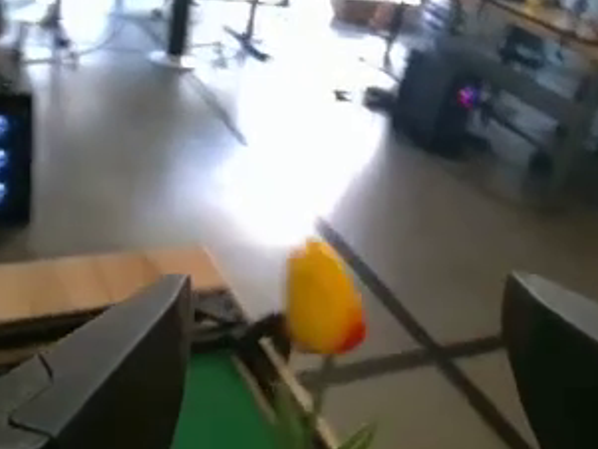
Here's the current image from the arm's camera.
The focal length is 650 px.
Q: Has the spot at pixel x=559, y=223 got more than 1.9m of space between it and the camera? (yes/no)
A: Yes.
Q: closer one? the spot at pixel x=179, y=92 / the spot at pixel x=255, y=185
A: The spot at pixel x=255, y=185.
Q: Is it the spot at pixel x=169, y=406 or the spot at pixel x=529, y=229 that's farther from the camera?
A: The spot at pixel x=529, y=229.
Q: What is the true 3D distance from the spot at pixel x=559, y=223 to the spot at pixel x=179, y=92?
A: 2.13m.
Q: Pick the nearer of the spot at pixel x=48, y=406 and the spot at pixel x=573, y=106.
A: The spot at pixel x=48, y=406.
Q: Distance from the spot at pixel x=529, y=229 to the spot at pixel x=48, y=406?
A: 3.13m.
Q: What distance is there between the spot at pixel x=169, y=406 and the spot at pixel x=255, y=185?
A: 2.75m.
